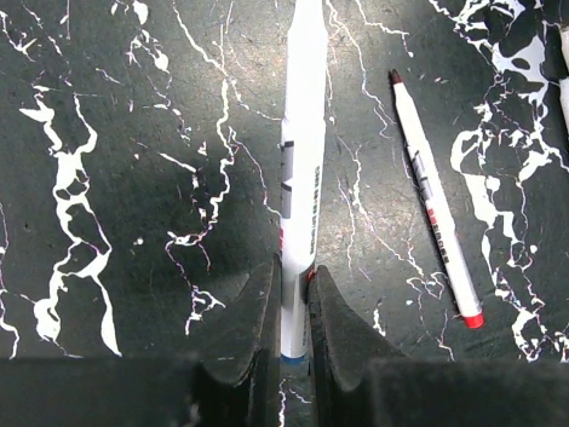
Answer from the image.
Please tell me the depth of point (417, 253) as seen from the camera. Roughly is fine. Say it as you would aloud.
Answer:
Nine inches.
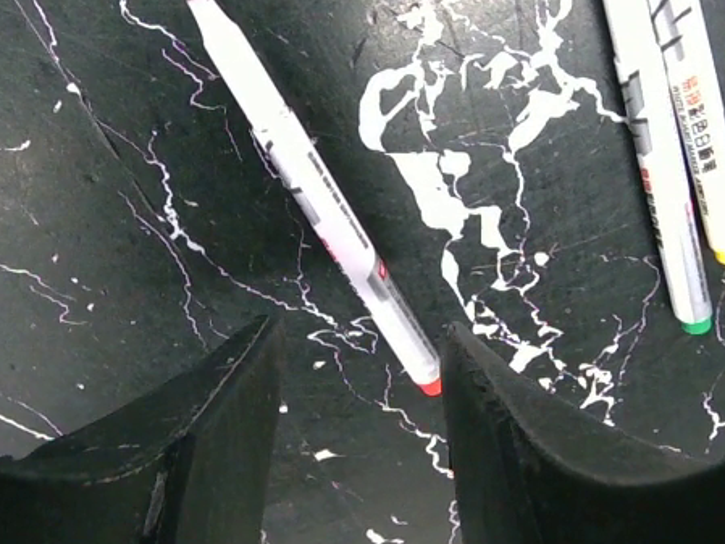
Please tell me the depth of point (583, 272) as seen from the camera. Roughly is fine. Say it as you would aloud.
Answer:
Seven inches.
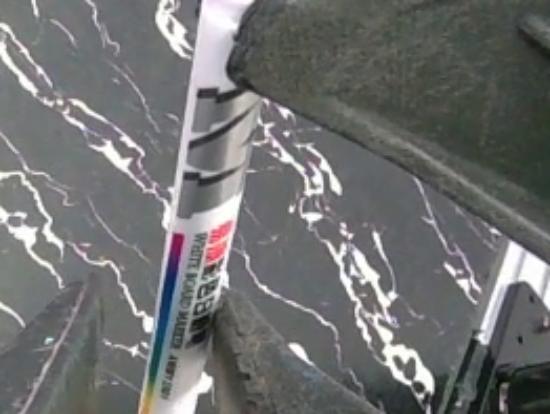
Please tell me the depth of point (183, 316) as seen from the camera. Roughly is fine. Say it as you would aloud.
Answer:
Five inches.
